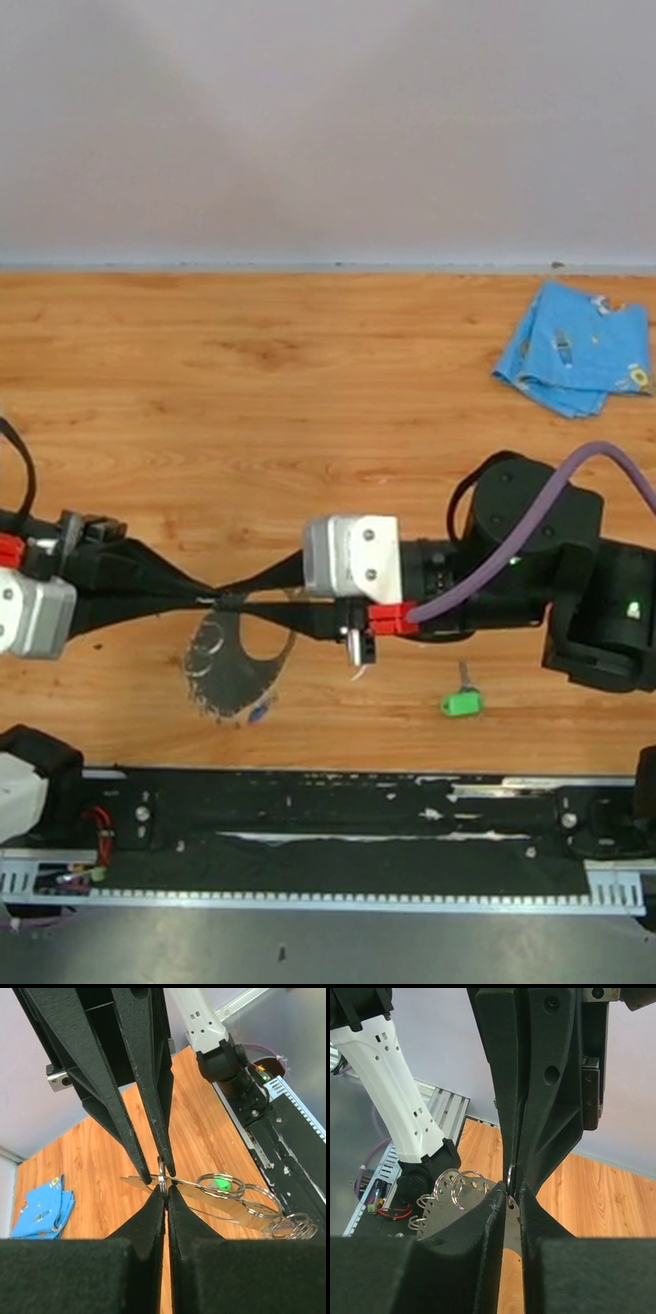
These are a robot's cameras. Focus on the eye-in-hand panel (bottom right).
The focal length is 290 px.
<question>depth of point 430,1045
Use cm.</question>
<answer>Point 430,1045 appears at a camera distance of 68.7 centimetres.</answer>
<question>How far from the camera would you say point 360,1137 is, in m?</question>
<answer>From where the picture was taken, point 360,1137 is about 0.611 metres away.</answer>
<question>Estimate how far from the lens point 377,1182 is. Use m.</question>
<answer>From where the picture was taken, point 377,1182 is about 0.564 metres away.</answer>
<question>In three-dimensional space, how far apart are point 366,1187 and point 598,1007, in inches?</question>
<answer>Going straight from point 366,1187 to point 598,1007 covers 20.1 inches.</answer>
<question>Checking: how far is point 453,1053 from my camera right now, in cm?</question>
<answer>The camera sees point 453,1053 at a depth of 69.2 centimetres.</answer>
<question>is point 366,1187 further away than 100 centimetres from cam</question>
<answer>Nope.</answer>
